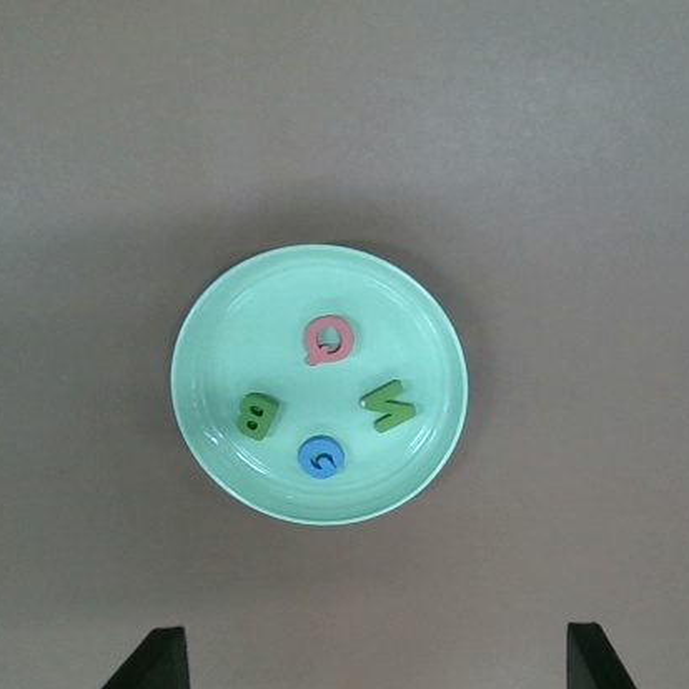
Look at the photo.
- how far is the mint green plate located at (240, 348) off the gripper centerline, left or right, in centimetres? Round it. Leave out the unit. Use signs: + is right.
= -11
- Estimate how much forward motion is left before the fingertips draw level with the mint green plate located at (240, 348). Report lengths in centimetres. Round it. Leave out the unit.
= 29
